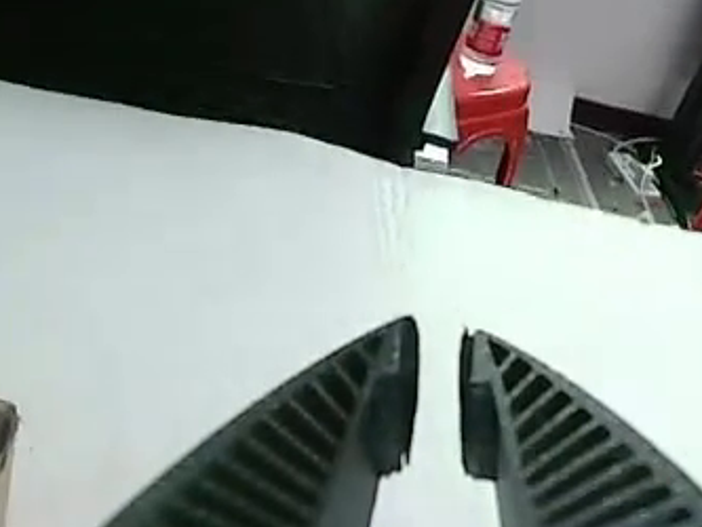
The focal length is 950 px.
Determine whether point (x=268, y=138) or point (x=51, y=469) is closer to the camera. point (x=51, y=469)
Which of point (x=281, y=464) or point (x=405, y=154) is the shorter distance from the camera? point (x=281, y=464)
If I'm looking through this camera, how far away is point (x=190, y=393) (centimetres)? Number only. 35.8
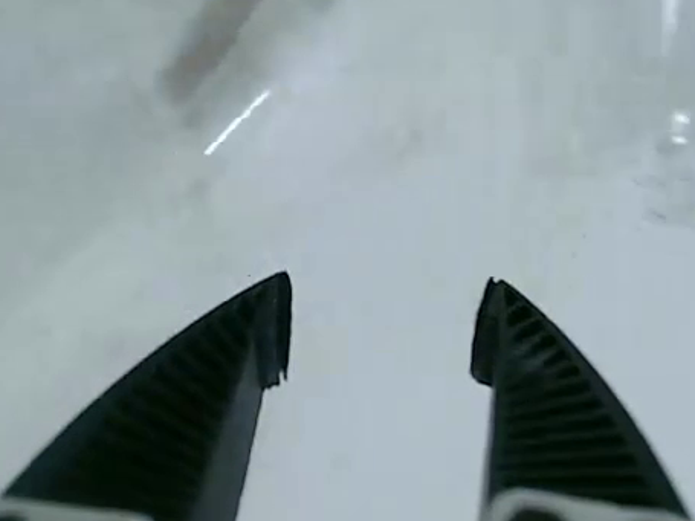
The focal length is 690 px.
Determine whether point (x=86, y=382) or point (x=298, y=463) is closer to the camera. point (x=86, y=382)
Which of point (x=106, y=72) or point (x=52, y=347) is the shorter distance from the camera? point (x=106, y=72)
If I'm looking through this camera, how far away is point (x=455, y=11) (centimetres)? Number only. 18.1
